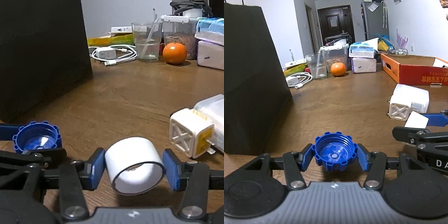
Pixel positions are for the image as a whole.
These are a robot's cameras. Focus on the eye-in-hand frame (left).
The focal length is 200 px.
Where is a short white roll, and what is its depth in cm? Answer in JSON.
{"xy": [134, 162], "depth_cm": 11.7}
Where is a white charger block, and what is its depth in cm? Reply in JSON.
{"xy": [190, 132], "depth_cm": 19.9}
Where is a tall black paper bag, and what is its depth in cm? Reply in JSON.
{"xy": [27, 33], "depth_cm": 29.8}
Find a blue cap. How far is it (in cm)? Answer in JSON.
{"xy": [36, 140], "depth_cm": 19.6}
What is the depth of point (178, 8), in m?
0.543
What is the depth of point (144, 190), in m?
0.137
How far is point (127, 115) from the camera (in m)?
0.304
